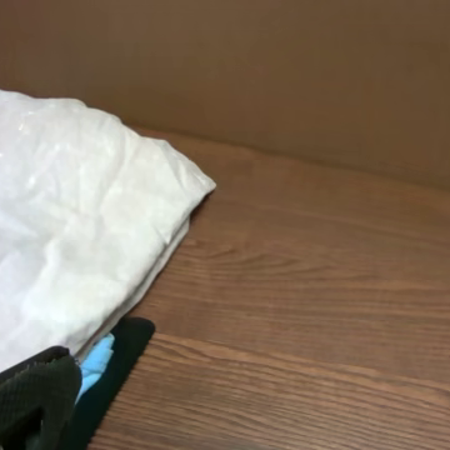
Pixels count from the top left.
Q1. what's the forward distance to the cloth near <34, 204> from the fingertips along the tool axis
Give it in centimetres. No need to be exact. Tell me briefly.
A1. About 22 cm, forward only.

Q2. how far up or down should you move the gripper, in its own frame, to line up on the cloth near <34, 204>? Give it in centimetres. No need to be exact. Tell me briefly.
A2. It's 5 cm down in the gripper's frame.

